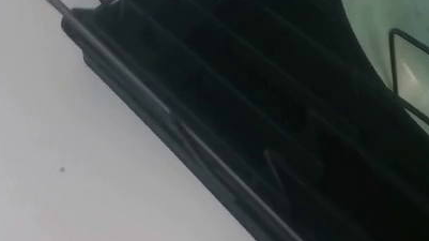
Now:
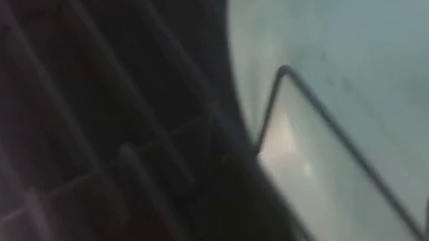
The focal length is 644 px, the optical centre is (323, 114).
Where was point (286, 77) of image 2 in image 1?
[395, 37]
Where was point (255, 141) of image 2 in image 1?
[391, 89]
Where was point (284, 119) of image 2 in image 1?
[405, 67]
